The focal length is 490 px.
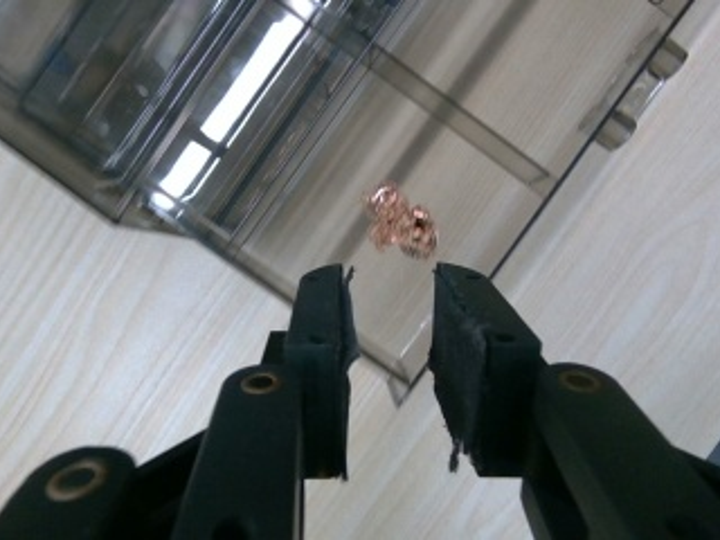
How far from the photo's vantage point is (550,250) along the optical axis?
225 mm

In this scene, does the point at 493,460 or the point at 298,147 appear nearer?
the point at 493,460

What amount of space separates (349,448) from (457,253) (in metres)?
0.104

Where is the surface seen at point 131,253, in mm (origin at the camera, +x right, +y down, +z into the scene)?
(-109, -8, 230)

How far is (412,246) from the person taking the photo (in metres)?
0.226

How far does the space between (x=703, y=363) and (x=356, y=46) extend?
0.704 ft

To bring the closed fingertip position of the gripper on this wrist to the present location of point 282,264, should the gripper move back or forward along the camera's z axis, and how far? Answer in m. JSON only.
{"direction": "forward", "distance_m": 0.114}

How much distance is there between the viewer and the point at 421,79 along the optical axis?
22.6 cm

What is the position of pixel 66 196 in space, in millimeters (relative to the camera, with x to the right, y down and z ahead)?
(-142, -35, 231)

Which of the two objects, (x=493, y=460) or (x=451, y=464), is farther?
(x=451, y=464)

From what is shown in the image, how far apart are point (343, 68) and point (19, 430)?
233mm

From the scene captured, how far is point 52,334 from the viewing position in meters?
0.231

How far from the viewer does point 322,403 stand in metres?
0.076

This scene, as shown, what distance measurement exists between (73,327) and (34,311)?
0.021 m

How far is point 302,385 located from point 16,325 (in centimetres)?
22.3

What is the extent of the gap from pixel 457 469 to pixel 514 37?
200mm

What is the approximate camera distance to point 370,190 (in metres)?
0.227

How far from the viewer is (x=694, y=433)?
0.729ft

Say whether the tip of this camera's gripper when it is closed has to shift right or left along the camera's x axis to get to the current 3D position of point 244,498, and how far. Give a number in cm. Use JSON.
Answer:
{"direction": "left", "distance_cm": 2.0}

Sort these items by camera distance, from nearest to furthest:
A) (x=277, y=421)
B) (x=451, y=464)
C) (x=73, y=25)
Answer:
(x=277, y=421) → (x=451, y=464) → (x=73, y=25)

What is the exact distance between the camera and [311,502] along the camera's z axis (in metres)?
0.227

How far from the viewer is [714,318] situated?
0.729ft

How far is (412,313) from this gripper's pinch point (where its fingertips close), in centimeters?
11.4

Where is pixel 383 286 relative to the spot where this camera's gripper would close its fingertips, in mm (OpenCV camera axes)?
(3, 0, 113)

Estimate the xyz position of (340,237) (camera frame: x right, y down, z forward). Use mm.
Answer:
(-9, -15, 227)

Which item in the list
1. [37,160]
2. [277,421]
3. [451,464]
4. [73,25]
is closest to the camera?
[277,421]
